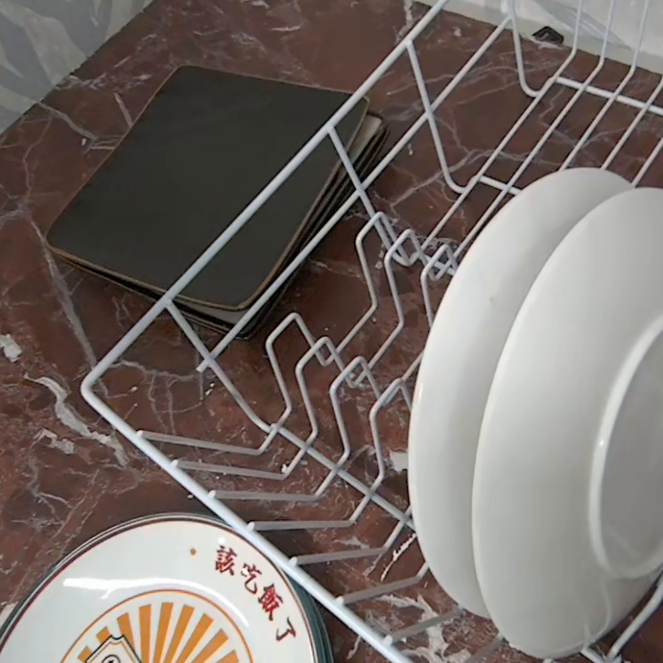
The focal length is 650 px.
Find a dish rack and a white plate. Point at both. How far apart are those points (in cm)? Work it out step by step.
Dish rack: at (649, 40), depth ~ 55.7 cm
White plate: at (502, 265), depth ~ 24.2 cm
Difference across the image ~ 28.8 cm
Depth difference = 55.7 - 24.2 = 31.5 cm
Straight-line distance = sqrt(difference across the image**2 + depth difference**2) = sqrt(28.8**2 + 31.5**2) = 42.7 cm
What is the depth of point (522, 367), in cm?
22.6
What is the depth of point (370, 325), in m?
0.462
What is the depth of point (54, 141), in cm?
63.2
